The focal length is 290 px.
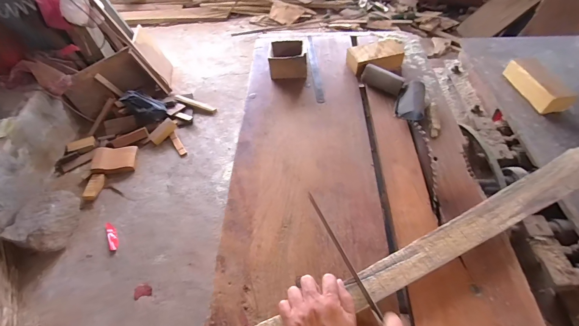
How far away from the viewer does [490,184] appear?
0.631 metres

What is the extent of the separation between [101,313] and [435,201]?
1449 millimetres

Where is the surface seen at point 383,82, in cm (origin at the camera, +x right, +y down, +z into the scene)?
(22.2, -19.1, 69.8)

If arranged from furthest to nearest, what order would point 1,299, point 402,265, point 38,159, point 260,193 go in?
1. point 38,159
2. point 1,299
3. point 260,193
4. point 402,265

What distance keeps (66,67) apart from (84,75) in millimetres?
135

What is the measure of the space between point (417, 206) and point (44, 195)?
1.919m

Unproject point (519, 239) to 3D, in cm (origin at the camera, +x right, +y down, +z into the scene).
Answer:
(46.0, 15.3, 58.9)

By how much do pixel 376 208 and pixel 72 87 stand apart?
6.895 ft

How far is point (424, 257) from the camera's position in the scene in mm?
450

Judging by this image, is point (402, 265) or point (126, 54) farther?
point (126, 54)

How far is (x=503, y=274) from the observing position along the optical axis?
44.6cm

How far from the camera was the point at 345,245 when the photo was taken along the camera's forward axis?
0.489 metres

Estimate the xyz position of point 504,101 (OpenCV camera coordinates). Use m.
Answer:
(0.561, -0.160, 0.767)

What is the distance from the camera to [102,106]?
200.4cm

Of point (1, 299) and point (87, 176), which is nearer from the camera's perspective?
point (1, 299)

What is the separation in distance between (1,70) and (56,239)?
1035 millimetres

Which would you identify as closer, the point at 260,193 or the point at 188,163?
the point at 260,193

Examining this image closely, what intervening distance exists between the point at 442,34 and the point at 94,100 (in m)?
2.708

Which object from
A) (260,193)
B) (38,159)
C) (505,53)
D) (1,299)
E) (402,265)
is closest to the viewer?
(402,265)

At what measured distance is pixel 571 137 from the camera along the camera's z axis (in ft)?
2.262

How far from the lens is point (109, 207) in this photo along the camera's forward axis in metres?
1.607

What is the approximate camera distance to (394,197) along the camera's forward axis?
542 millimetres

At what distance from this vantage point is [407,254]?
454mm
